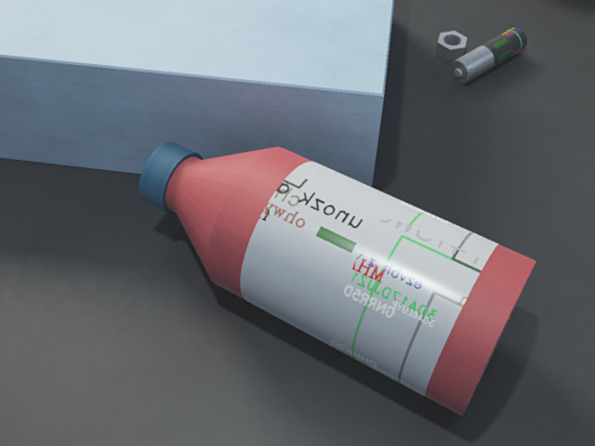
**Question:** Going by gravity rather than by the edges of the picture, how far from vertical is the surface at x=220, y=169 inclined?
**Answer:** about 59°

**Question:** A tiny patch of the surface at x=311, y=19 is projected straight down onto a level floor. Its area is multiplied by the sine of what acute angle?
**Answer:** about 90°

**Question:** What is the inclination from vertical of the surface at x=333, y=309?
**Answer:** about 25°

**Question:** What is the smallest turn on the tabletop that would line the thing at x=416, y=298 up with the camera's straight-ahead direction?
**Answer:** about 59°

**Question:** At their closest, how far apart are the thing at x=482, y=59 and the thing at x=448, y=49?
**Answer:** about 0.5 centimetres

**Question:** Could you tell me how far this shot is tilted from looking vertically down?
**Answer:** about 38°

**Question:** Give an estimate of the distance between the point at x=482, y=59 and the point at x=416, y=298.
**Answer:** about 20.5 centimetres

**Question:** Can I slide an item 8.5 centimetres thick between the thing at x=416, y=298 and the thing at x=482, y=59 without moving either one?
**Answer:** yes

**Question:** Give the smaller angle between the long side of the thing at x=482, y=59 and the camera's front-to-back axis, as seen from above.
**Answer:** about 51°

